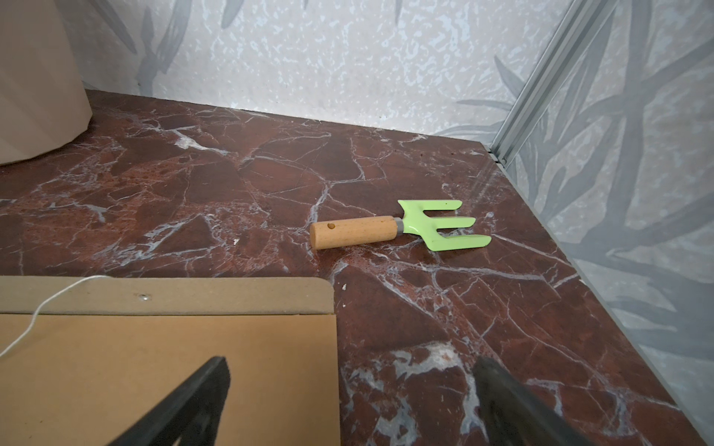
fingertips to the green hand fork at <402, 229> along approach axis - 0.153 m
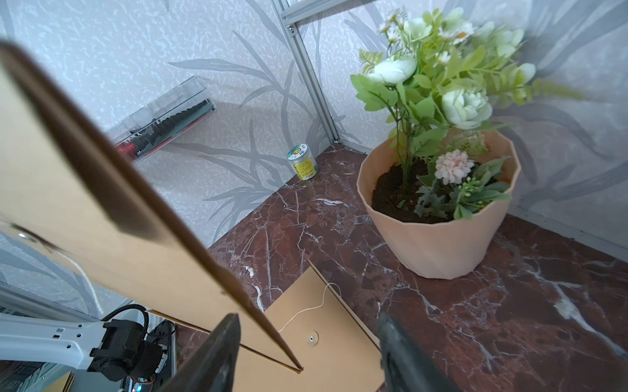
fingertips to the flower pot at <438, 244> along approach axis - 0.168 m
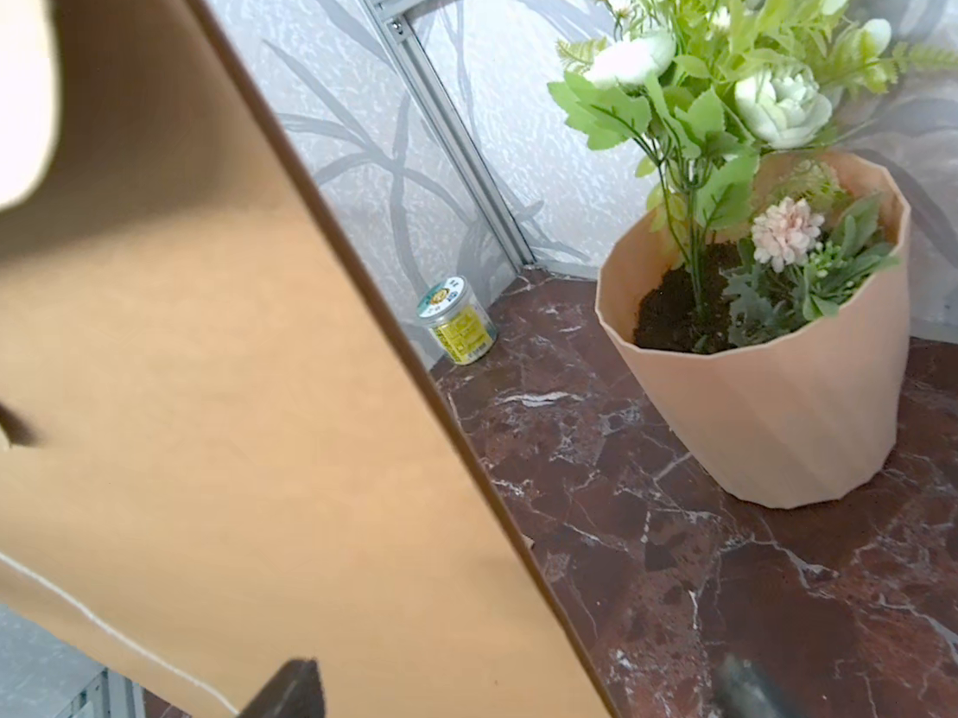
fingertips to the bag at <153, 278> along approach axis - 0.027 m
